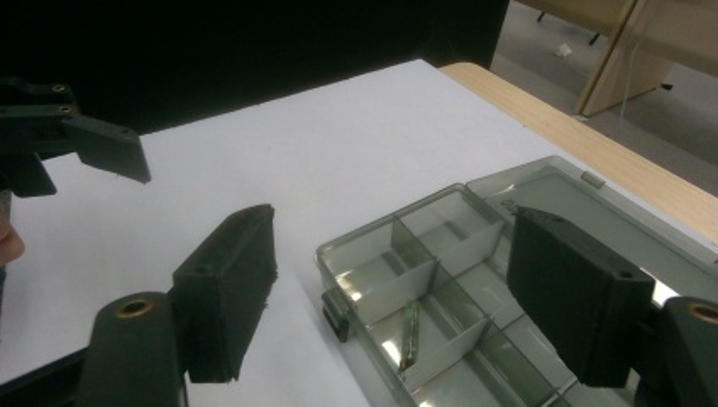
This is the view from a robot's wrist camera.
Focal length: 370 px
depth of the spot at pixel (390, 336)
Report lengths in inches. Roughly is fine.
10 inches, roughly.

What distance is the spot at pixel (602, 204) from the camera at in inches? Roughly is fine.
The spot at pixel (602, 204) sits about 13 inches away.

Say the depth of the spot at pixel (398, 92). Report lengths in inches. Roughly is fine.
Approximately 19 inches.

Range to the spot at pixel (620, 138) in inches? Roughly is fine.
About 59 inches from the camera.

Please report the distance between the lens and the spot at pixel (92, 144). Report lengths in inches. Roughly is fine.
I'd say 7 inches.

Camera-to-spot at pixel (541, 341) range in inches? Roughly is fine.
Looks like 10 inches.

